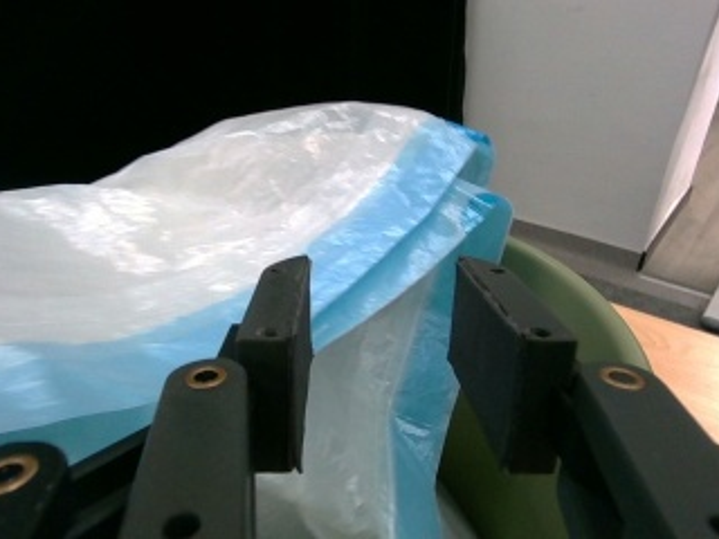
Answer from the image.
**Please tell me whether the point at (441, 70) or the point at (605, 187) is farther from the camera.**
The point at (605, 187).

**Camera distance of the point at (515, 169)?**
1.87 m.

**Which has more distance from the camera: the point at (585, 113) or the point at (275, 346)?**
The point at (585, 113).

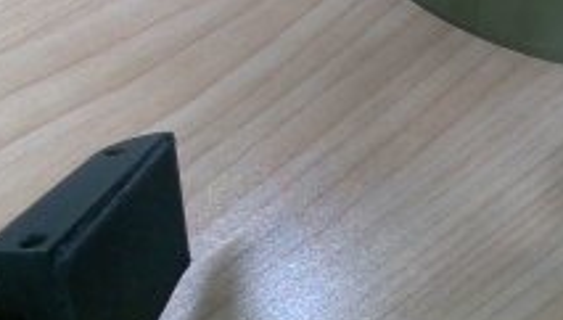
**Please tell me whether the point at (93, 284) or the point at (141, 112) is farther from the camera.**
The point at (141, 112).

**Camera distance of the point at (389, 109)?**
0.13 m.

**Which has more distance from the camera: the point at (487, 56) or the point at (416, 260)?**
The point at (487, 56).

